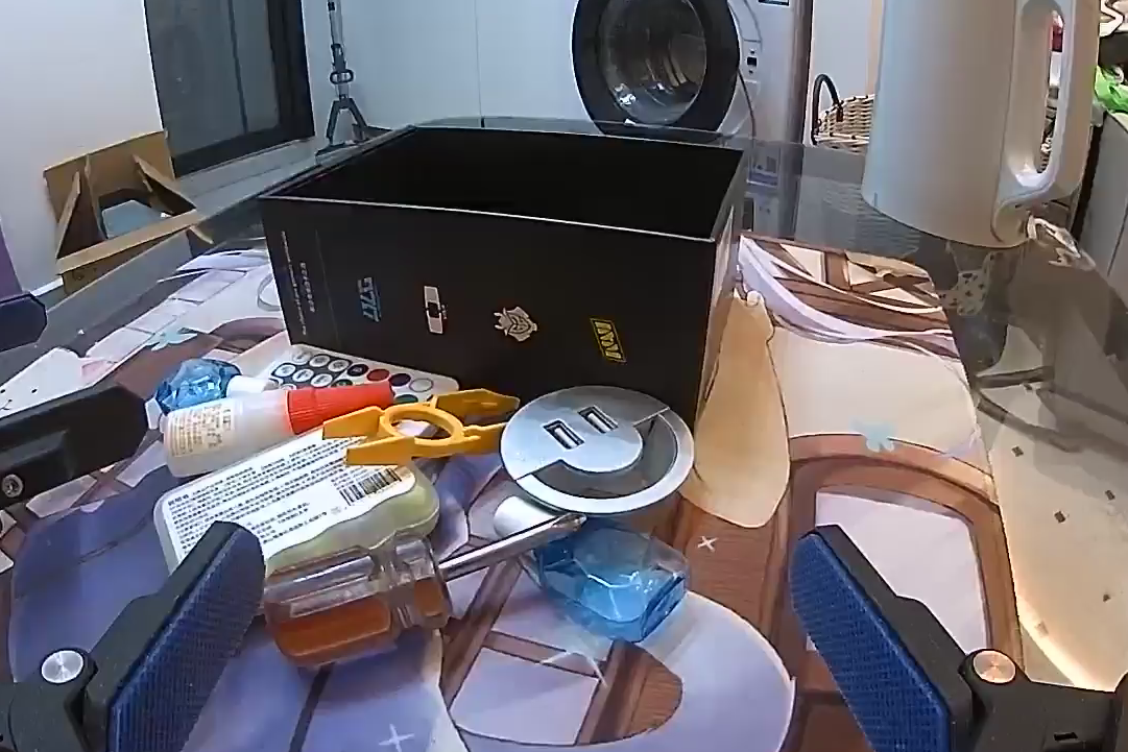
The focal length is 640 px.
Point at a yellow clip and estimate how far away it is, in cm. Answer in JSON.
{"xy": [390, 447], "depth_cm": 18.1}
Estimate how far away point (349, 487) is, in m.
0.176
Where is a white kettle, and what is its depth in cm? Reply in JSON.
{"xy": [969, 14], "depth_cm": 30.1}
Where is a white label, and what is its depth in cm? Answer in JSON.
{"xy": [286, 494], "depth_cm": 17.3}
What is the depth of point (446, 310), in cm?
22.8
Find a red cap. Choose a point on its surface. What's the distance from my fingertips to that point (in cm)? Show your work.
Where the fingertips would meet: pixel (534, 530), depth ≈ 12.9 cm
Red cap: pixel (309, 405), depth ≈ 20.6 cm
Forward = object depth − fingertip depth = 20.6 − 12.9 = 7.7 cm
Right of the fingertips ≈ -7.5 cm
Down from the fingertips ≈ -1.9 cm
Total distance = √(forward² + right² + down²) = √(7.7² + (-7.5)² + (-1.9)²) = 10.9 cm
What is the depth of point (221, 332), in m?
0.294
